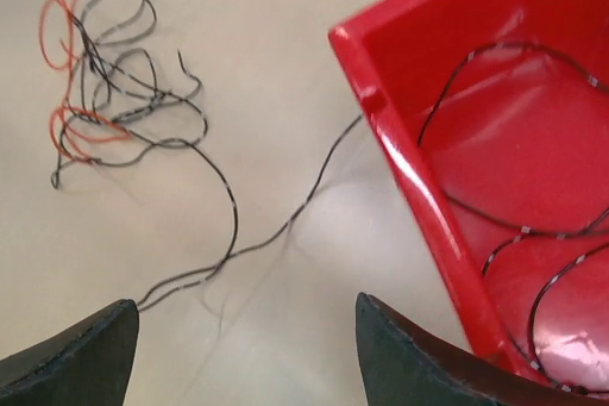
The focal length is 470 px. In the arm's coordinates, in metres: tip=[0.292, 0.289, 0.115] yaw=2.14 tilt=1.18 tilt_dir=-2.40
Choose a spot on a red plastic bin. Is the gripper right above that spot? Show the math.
Red plastic bin: at (525, 142)
Going straight down, the gripper lands at: (326, 332)
Gap right in the picture ≈ 0.097 m
Gap up in the picture ≈ 0.077 m
Picture right, in the arm's axes = (cos(yaw), sin(yaw)) = (cos(2.14), sin(2.14)) = (-0.539, 0.842)
Picture up, in the arm's axes = (-sin(yaw), cos(yaw)) = (-0.842, -0.539)
Move = gap right × picture right + gap up × picture up = 0.097 × (-0.539, 0.842) + 0.077 × (-0.842, -0.539) = (-0.117, 0.040) m
New position = tip + move = (0.292, 0.289) + (-0.117, 0.040) = (0.175, 0.329) m
Distance to move = √((-0.117)² + 0.040²) = 0.124 m
Lined up (within 0.02 m)? 0.124 ≥ 0.02, so no
